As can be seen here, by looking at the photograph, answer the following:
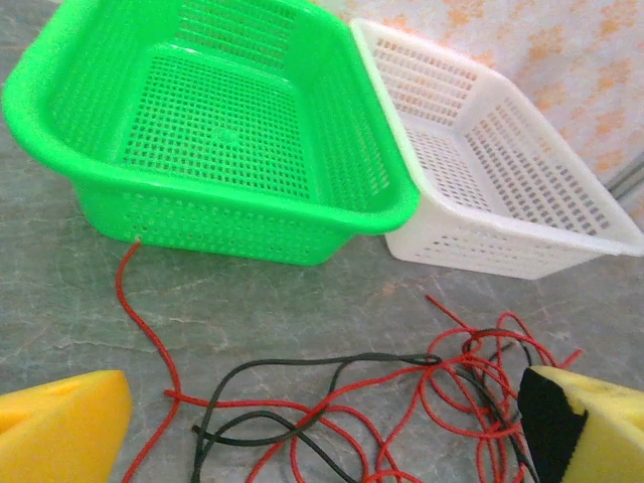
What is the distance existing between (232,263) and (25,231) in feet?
0.462

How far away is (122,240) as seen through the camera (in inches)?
11.00

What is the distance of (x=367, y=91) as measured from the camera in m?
0.371

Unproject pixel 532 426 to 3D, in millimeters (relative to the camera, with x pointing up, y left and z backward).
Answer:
(-41, -49, -88)

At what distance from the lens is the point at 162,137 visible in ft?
1.195

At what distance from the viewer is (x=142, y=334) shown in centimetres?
25.0

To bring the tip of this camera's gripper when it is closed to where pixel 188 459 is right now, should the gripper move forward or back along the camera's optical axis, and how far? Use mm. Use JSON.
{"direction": "forward", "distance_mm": 123}

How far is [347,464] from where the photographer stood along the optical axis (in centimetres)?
24.7

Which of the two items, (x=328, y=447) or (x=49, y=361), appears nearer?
(x=49, y=361)

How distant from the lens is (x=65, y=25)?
0.261 metres

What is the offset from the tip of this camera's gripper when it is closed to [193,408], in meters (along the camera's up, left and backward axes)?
(-0.064, 0.074, -0.140)

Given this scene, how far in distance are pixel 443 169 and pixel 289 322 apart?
1.107 feet

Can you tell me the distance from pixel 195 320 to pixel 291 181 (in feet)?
0.578

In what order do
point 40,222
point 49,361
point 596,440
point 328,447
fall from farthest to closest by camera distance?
point 40,222 → point 328,447 → point 49,361 → point 596,440

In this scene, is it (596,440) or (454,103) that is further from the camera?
(454,103)

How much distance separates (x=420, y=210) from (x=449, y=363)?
122 millimetres

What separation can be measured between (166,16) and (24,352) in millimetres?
390

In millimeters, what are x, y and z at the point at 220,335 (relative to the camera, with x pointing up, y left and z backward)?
(-63, 66, -270)

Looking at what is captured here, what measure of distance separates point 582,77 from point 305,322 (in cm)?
60.0

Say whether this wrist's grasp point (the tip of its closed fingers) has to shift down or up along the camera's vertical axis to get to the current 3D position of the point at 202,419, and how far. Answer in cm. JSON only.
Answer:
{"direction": "down", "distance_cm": 6.9}

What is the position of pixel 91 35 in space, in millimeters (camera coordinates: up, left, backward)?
(155, 170, -294)

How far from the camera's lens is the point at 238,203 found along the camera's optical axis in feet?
0.723

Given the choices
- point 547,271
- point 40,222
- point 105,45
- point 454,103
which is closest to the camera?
point 40,222

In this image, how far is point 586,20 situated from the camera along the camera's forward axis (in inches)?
21.12

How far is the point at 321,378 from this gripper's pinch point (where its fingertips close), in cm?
19.3

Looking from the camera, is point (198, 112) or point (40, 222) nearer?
point (40, 222)

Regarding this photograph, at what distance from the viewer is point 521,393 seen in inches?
3.64
